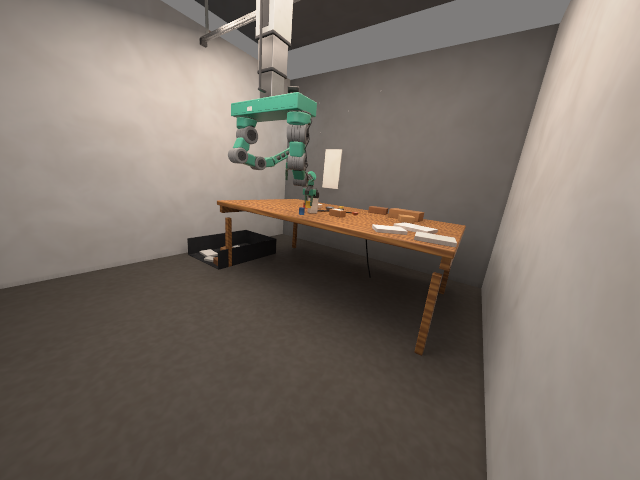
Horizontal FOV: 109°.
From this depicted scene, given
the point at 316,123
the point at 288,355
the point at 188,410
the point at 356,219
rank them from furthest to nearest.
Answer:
the point at 316,123 → the point at 356,219 → the point at 288,355 → the point at 188,410

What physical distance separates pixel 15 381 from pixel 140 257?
1.619 m

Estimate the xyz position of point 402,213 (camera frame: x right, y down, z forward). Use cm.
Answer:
(82.1, -26.4, 226.1)

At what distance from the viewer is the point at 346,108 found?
3.263m

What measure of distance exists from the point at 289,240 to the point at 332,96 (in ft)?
7.627

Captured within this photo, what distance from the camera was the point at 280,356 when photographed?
4.535 feet

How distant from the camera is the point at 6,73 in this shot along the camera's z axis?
5.295 feet

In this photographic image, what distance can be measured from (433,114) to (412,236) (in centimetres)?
199.7

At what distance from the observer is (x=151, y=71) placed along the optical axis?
2262mm

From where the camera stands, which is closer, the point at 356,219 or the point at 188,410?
the point at 188,410

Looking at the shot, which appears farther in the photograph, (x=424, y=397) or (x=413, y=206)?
(x=413, y=206)

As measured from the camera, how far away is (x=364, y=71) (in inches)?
119.71

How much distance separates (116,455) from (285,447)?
2.042 ft

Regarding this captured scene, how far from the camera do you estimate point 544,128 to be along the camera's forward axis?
1.509 metres

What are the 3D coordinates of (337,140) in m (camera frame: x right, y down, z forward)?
(0.264, -1.498, 3.421)

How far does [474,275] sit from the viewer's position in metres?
2.699

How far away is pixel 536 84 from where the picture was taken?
7.107 ft

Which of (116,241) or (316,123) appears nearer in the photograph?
(116,241)

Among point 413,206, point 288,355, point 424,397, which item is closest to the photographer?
point 424,397

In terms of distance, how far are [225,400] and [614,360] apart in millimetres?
1312

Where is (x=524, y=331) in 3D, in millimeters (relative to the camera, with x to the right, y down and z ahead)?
(803, 359, 892)

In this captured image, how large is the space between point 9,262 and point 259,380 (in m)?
2.294

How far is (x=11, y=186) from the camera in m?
1.733
